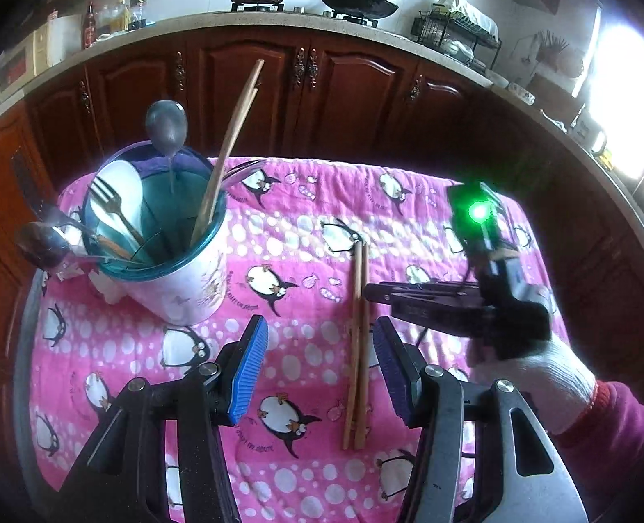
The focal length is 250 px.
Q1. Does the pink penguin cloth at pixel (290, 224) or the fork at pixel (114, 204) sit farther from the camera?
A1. the pink penguin cloth

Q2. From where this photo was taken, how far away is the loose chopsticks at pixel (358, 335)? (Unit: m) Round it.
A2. about 0.25m

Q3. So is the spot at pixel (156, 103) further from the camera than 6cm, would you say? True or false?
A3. true

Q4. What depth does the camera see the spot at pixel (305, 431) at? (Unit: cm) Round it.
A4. about 18cm

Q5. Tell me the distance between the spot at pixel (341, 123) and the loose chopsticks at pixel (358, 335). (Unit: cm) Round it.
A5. about 86cm

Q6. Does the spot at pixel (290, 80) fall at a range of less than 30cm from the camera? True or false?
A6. false

